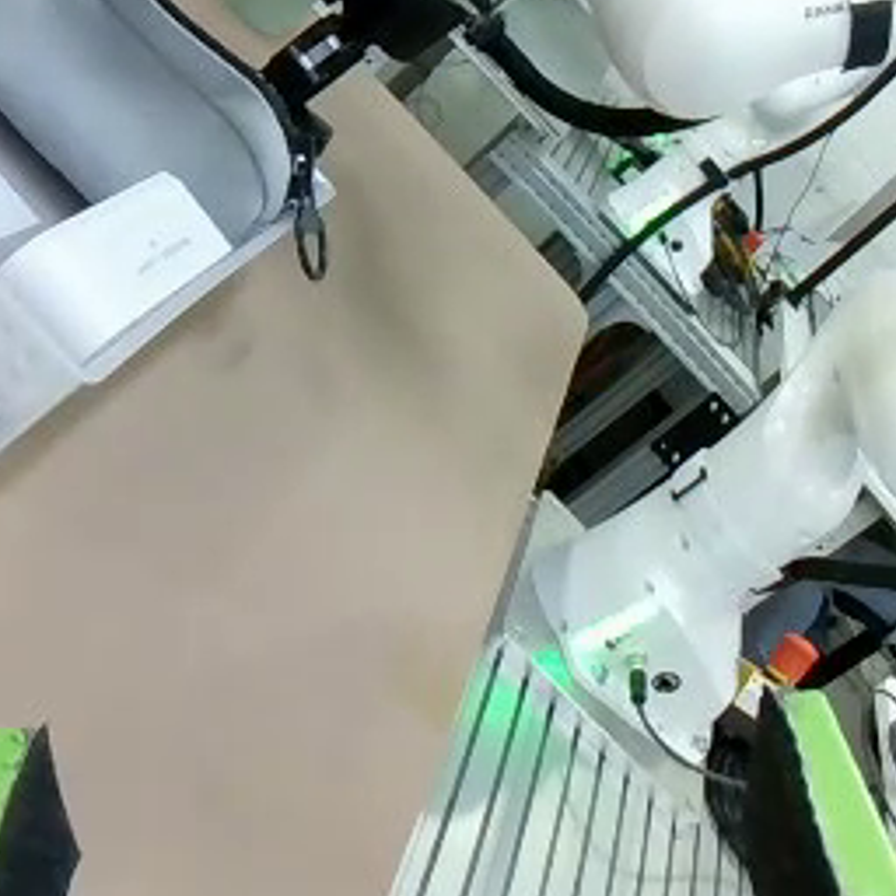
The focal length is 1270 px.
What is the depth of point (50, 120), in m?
0.61
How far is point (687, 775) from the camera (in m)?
0.93
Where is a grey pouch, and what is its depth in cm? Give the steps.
Position in the image: (71, 40)
Opposite edges: (80, 192), (221, 51)
Apparent size = √((221 - 80)² + (192 - 51)²) = 199 px
Physical size ≈ 9.9 cm
Depth = focal length · physical size / apparent size = 1270 · 9.9 / 199 = 63.2 cm
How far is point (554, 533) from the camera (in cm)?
104.1
